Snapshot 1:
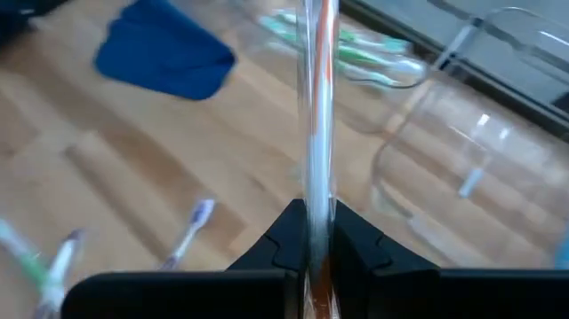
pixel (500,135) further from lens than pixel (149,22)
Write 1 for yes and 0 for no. 0
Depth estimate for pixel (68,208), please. About 12.3 inches from the camera.
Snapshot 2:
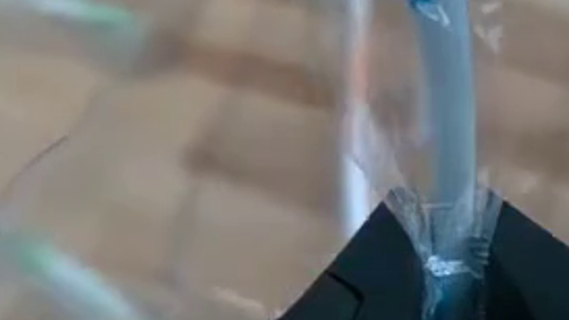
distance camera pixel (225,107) Roughly 11.9 inches.
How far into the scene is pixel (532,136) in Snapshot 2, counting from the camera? 10.8 inches from the camera.
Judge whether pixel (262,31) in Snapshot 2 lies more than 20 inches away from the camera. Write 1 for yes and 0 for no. 0
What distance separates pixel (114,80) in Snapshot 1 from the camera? 15.0 inches or so.
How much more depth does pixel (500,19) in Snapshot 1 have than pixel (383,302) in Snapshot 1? 13.2 inches behind.
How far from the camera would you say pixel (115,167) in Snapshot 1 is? I'd say 13.1 inches.
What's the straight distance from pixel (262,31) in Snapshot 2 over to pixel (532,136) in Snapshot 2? That's roughly 5.0 inches.
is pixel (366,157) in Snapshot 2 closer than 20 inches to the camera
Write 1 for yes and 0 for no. 1
